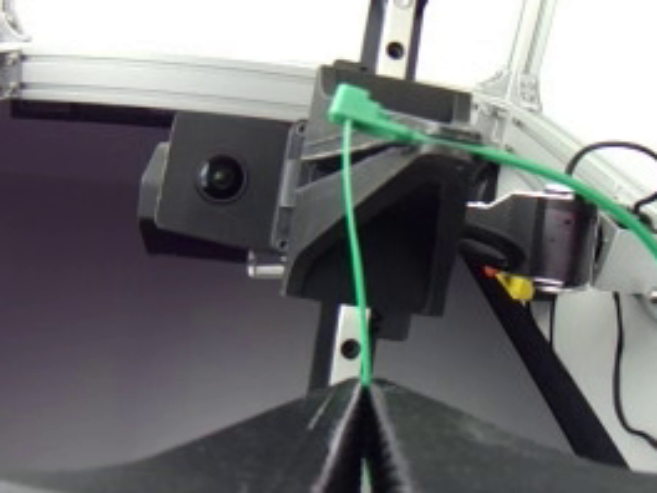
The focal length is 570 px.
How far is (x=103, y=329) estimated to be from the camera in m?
1.785

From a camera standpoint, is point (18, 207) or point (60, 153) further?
point (60, 153)

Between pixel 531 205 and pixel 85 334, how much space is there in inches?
66.20

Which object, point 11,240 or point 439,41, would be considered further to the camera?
point 11,240

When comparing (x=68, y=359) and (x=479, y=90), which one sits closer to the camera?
(x=479, y=90)

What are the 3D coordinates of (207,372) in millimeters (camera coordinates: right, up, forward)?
(-379, -391, 1712)

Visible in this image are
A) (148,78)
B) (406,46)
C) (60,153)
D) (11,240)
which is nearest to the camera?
(406,46)

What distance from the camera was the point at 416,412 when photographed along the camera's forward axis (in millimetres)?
80

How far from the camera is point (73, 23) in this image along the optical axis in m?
0.686

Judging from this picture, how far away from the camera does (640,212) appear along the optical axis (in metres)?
0.436

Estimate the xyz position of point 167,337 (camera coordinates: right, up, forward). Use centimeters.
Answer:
(-53.7, -30.2, 182.3)

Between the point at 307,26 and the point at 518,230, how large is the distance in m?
0.466

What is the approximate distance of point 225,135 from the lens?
7.81 inches

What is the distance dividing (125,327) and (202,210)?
1.772 meters

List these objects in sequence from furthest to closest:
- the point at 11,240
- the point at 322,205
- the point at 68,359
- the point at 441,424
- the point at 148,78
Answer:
the point at 11,240
the point at 68,359
the point at 148,78
the point at 322,205
the point at 441,424

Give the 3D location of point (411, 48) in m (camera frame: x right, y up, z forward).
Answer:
(0.028, 0.068, 0.184)

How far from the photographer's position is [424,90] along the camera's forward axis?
167 mm

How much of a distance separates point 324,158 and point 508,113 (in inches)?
25.45

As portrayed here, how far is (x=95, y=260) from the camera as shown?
213.1 centimetres

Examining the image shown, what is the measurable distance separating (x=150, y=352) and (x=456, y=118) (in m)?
1.736

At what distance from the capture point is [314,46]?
0.739 metres

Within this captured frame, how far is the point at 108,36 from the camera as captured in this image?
702 millimetres

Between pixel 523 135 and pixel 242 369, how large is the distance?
4.271 ft
